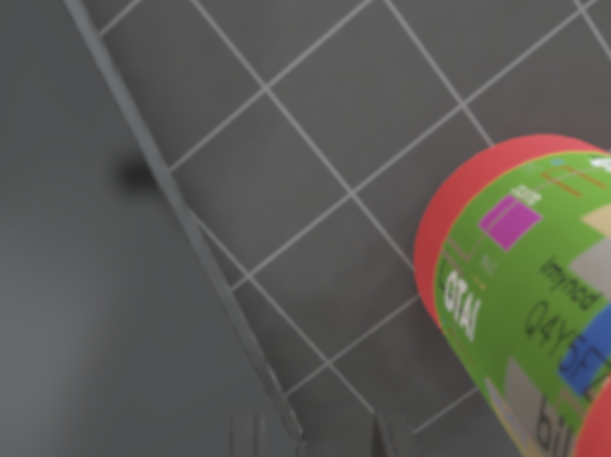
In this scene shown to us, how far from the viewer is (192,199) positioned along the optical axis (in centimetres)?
14.3

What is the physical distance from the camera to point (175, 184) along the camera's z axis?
13.8 centimetres

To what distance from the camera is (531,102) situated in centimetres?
14.5

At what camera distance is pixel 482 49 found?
141mm

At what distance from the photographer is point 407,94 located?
141mm

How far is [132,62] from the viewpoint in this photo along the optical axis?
0.439 feet

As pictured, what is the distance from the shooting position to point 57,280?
136 mm
